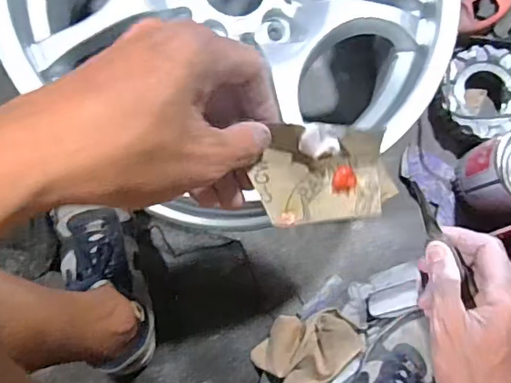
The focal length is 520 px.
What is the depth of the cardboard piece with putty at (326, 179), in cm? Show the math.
Endpoints: (248, 175), (389, 175)
Physical size ≈ 8.1 cm
Size in the image = 389 − 248 = 141 px
Depth = focal length × physical size / size in the image = 520 × 8.1 / 141 = 29.9 cm
